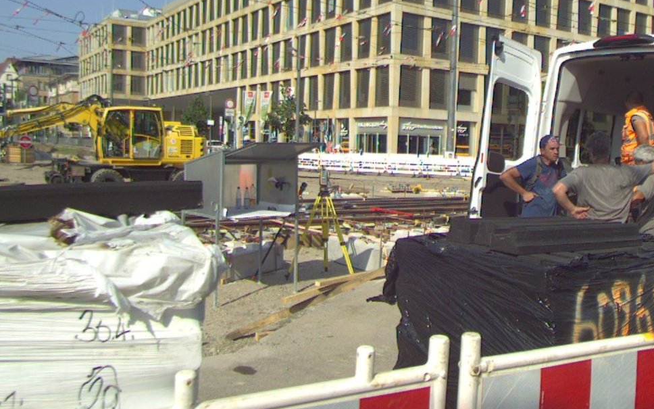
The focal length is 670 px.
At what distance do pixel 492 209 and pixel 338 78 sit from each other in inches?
1974

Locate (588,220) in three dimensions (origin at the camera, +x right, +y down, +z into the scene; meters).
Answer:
(2.03, 0.13, 5.04)

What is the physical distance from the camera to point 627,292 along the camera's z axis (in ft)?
7.43

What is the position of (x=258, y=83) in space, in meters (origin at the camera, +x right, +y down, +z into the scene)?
(-6.00, -10.26, 59.18)

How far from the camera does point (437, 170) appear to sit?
109 ft

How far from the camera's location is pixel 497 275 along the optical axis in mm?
2109

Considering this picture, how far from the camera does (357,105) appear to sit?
52010 mm

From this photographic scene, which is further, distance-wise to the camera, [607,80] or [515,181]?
[607,80]

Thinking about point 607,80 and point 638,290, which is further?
point 607,80

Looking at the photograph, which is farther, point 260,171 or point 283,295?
point 260,171

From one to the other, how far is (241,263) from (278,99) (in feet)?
137

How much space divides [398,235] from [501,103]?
5.34 m

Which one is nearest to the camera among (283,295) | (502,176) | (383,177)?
(502,176)

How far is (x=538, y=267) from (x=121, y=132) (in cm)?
2187

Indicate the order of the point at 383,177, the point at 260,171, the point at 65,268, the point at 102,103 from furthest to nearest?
1. the point at 383,177
2. the point at 102,103
3. the point at 260,171
4. the point at 65,268

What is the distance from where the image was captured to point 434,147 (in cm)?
4219

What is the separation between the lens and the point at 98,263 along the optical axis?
5.54 ft

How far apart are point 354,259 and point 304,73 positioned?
5047 centimetres

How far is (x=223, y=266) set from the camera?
1025cm

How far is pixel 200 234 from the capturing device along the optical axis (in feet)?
42.6

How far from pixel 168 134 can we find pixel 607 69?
1785 cm

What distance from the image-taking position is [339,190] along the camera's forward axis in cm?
2040

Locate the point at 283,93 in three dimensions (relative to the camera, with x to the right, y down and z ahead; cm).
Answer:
(-332, -822, 5136)
